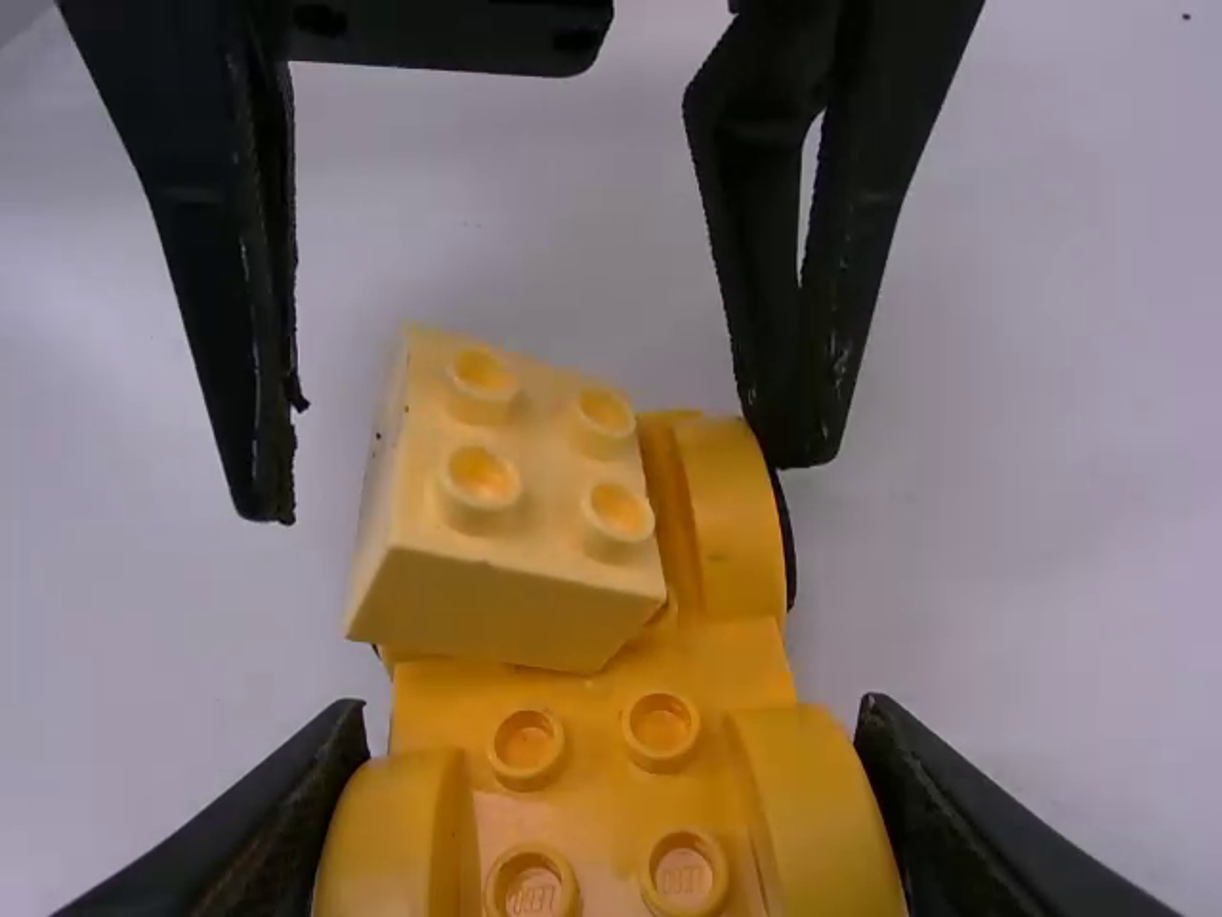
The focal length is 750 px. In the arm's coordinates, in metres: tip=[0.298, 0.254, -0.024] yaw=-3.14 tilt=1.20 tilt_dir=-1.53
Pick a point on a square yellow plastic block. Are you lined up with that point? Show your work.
Square yellow plastic block: at (506, 549)
Where the gripper would land, going straight down: (618, 742)
Gap right in the picture ≈ -0.010 m
Gap up in the picture ≈ 0.010 m
Picture right, in the arm's axes = (cos(yaw), sin(yaw)) = (cos(-3.14), sin(-3.14)) = (-1.000, -0.002)
Picture up, in the arm's axes = (-sin(yaw), cos(yaw)) = (0.002, -1.000)
Move = gap right × picture right + gap up × picture up = -0.010 × (-1.000, -0.002) + 0.010 × (0.002, -1.000) = (0.010, -0.010) m
Goal = tip + move = (0.298, 0.254) + (0.010, -0.010) = (0.308, 0.244) m
Length of the move = √(0.010² + (-0.010)²) = 0.014 m
Lined up (within 0.02 m)? 0.014 < 0.02, so yes
